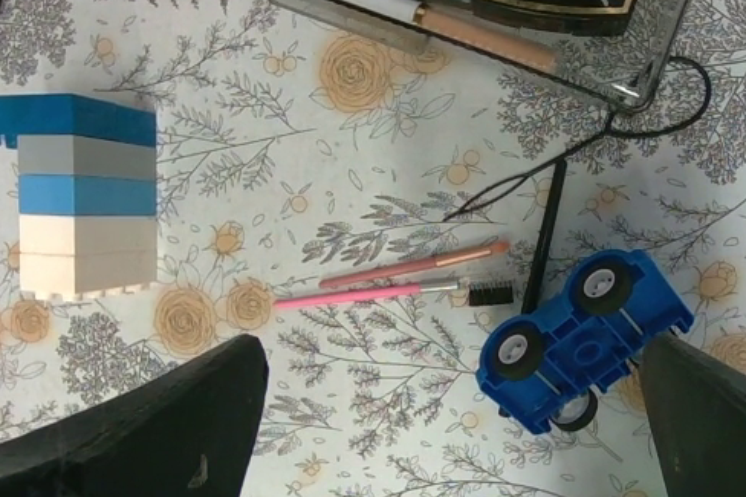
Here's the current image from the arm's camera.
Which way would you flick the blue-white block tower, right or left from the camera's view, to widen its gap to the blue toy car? left
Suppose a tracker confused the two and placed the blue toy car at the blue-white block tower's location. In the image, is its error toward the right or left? left
